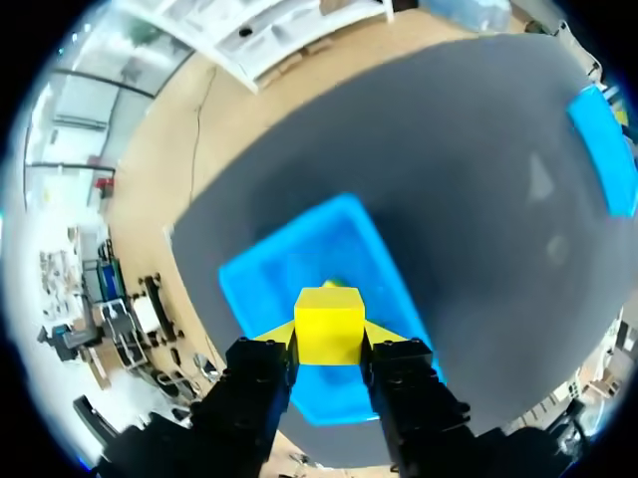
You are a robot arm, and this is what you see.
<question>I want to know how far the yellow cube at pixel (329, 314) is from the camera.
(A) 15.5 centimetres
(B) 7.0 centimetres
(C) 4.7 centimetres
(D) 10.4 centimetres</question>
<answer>(D) 10.4 centimetres</answer>
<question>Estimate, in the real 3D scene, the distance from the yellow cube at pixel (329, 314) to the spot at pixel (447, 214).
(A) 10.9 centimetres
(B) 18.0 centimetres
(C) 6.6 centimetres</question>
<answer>(B) 18.0 centimetres</answer>
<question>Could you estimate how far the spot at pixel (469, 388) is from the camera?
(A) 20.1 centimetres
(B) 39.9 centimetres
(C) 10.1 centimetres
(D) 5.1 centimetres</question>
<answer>(A) 20.1 centimetres</answer>
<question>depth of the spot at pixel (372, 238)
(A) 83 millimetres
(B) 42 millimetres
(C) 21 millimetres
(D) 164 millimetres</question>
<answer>(D) 164 millimetres</answer>
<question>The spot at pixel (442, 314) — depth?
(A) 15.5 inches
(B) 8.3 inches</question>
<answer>(B) 8.3 inches</answer>
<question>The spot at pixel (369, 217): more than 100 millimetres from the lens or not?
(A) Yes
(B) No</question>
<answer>(A) Yes</answer>
